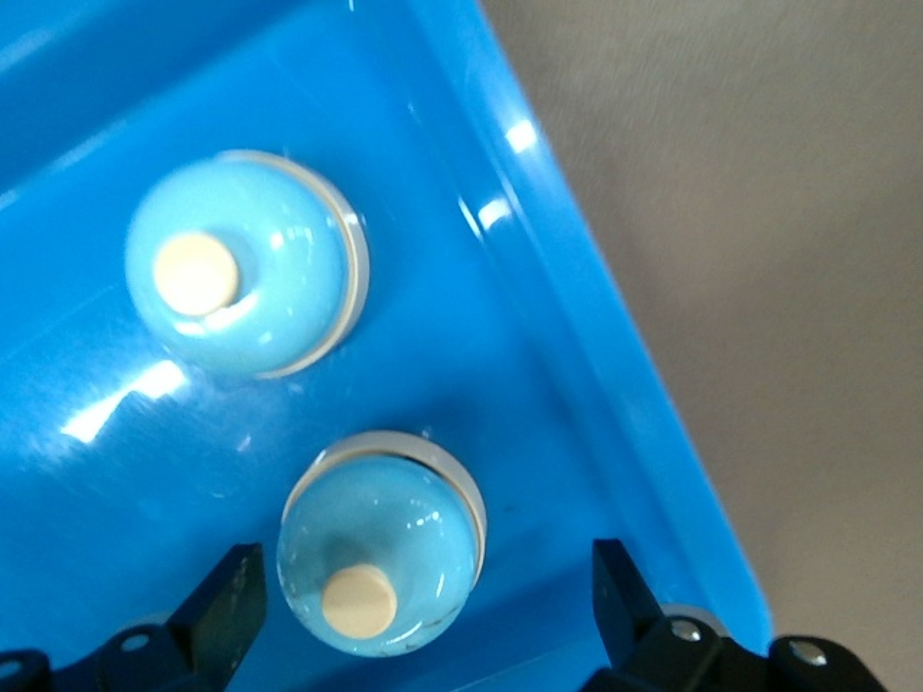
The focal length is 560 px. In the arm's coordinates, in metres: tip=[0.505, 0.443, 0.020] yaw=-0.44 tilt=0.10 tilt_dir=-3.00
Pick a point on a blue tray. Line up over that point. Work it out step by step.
Blue tray: at (495, 346)
Going straight down, the gripper lands at: (428, 551)
Gap right in the image ≈ 0.018 m
Gap up in the image ≈ 0.057 m
Image right, in the arm's axes = (cos(yaw), sin(yaw)) = (cos(-0.44), sin(-0.44)) = (0.905, -0.426)
Image up, in the arm's axes = (-sin(yaw), cos(yaw)) = (0.426, 0.905)
Move = gap right * image right + gap up * image up = 0.018 * (0.905, -0.426) + 0.057 * (0.426, 0.905) = (0.041, 0.044) m
New position = tip + move = (0.505, 0.443) + (0.041, 0.044) = (0.546, 0.487) m
Distance to move = sqrt(0.041^2 + 0.044^2) = 0.060 m
Lined up to begin with (within 0.02 m)? 0.060 >= 0.02, so no
